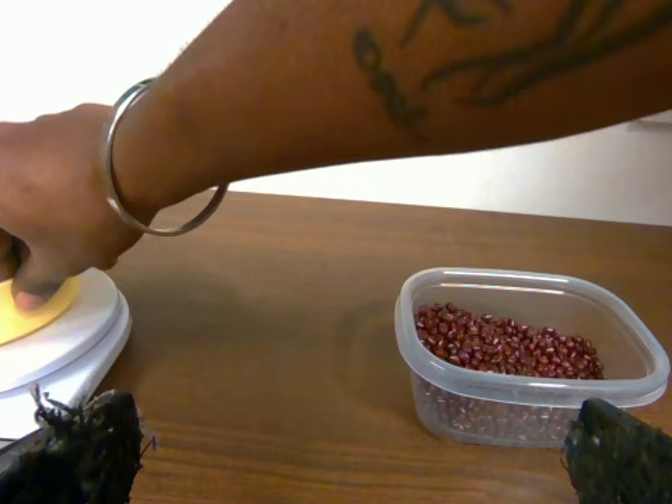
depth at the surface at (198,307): 16.1 in.
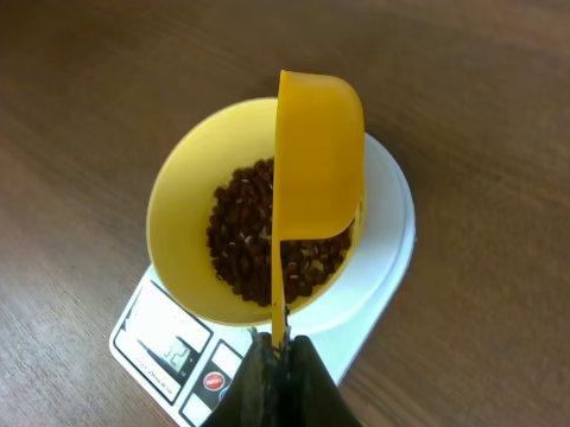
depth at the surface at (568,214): 8.7 in.
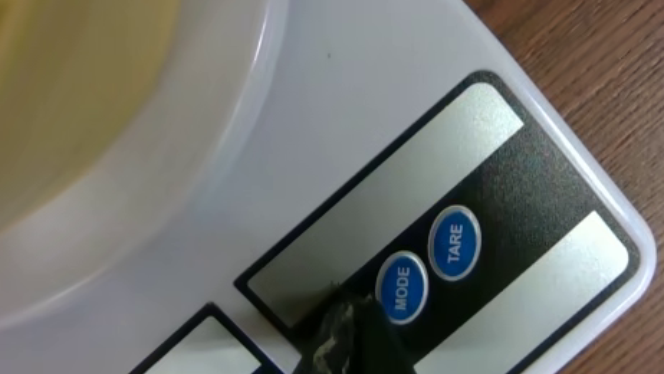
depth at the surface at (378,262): 3.8 in.
